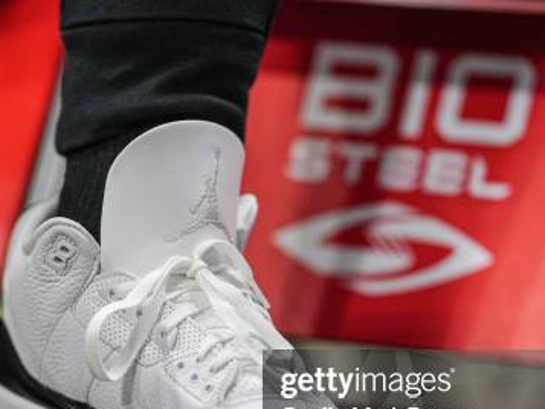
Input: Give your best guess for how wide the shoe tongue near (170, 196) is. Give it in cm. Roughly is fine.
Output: 7 cm
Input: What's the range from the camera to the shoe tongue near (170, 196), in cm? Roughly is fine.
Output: 100 cm
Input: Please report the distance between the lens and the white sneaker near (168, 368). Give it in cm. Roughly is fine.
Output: 96 cm
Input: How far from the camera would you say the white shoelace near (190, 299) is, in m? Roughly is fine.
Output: 0.97 m
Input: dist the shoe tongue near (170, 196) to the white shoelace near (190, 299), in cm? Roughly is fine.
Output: 6 cm
